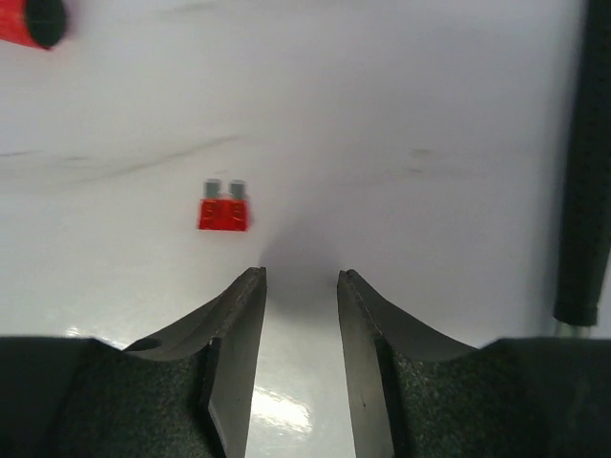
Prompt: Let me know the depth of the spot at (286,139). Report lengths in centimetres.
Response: ~14.3 centimetres.

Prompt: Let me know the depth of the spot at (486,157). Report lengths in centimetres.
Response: ~14.7 centimetres.

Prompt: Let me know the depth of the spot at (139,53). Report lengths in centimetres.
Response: ~13.6 centimetres.

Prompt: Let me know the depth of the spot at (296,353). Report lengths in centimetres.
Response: ~15.8 centimetres.

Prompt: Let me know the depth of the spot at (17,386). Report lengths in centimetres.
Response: ~3.1 centimetres.

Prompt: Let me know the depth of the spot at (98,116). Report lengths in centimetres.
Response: ~13.9 centimetres.

